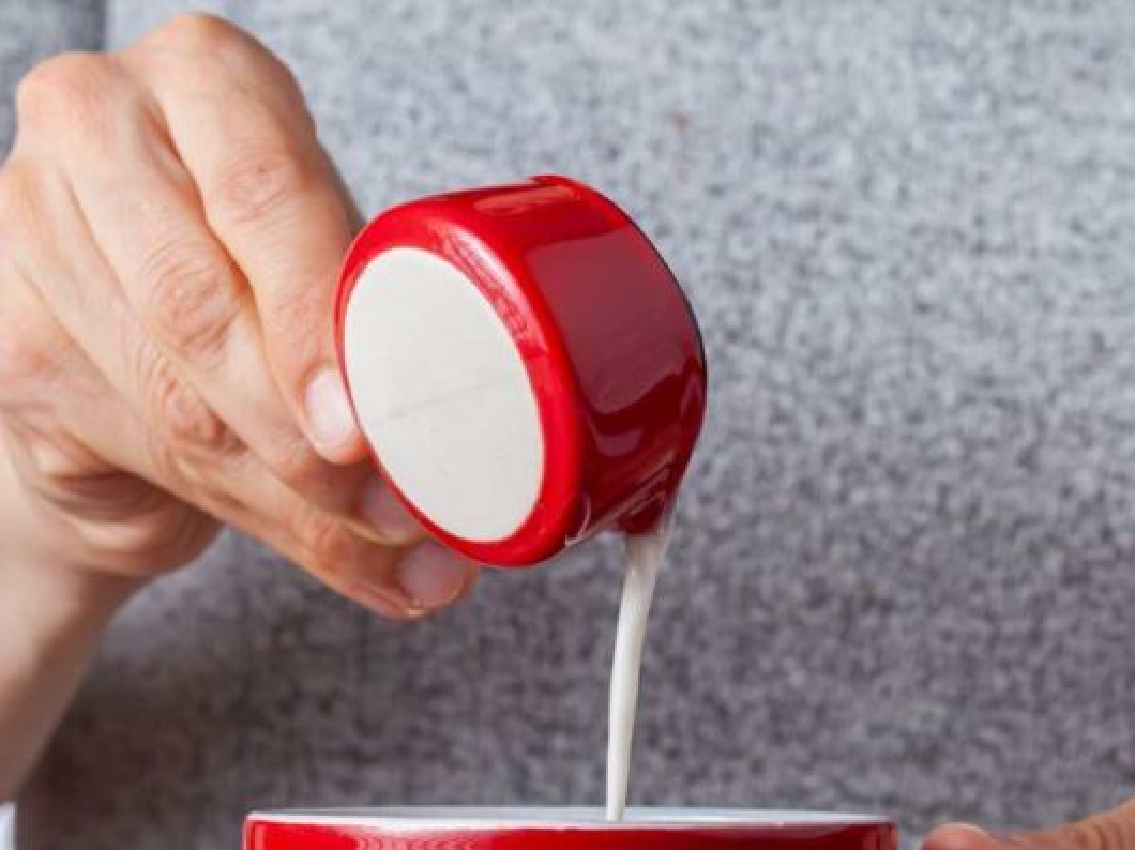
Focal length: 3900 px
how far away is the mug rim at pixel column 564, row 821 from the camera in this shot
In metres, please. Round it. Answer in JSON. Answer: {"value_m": 0.52}
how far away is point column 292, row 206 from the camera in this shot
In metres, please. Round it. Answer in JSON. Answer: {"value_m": 0.55}
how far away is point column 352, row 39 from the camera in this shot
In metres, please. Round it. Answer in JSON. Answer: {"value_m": 0.74}
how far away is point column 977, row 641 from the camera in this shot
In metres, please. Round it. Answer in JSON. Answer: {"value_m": 0.73}
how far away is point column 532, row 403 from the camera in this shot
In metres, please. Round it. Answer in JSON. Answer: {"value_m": 0.50}
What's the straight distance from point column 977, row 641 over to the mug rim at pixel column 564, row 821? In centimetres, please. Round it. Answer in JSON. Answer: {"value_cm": 22}
